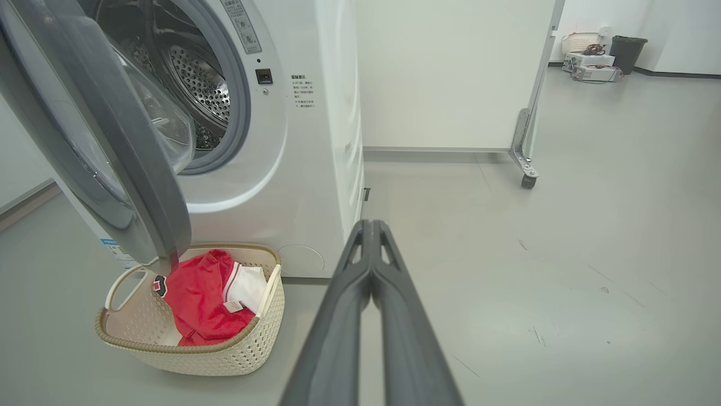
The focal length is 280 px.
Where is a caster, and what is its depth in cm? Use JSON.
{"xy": [529, 181], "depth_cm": 90.9}
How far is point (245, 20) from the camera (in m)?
0.349
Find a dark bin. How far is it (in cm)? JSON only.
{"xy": [627, 45], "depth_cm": 233.0}
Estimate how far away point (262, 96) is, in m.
0.407
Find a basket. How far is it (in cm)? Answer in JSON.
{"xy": [133, 326], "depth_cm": 47.9}
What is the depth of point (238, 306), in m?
0.512
